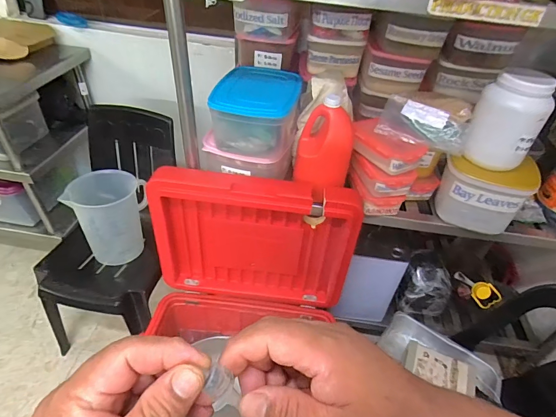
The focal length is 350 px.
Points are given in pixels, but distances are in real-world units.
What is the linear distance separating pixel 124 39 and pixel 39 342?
49.45 inches

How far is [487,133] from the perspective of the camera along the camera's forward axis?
84.5cm

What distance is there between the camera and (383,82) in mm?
1027

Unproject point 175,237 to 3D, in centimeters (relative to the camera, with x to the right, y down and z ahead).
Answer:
(-30.8, 8.6, 106.6)

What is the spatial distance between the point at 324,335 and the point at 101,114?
4.014ft

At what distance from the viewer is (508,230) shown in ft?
3.213

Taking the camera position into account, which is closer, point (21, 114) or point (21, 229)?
point (21, 114)

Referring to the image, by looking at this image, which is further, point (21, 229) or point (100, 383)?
point (21, 229)

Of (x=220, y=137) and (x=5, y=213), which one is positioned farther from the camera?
(x=5, y=213)

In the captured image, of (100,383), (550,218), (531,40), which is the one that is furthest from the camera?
(531,40)

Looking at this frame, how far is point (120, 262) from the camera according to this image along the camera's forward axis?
1.229m

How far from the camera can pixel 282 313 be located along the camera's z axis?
1.207m

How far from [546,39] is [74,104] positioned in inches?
76.68

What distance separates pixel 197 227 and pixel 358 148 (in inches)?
20.15

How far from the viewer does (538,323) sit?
4.611ft

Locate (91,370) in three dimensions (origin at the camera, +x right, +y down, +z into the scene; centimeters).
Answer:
(-9.5, 8.3, 18.2)

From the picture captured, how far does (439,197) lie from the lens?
39.21 inches

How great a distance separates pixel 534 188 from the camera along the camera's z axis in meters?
0.839

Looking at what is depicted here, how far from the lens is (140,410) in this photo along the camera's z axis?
18.1 centimetres

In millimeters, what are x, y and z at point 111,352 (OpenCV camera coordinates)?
(-88, 76, 188)

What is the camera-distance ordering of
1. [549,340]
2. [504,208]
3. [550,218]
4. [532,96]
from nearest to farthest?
[532,96]
[504,208]
[550,218]
[549,340]

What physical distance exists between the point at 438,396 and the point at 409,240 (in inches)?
66.98

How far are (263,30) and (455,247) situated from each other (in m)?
1.304
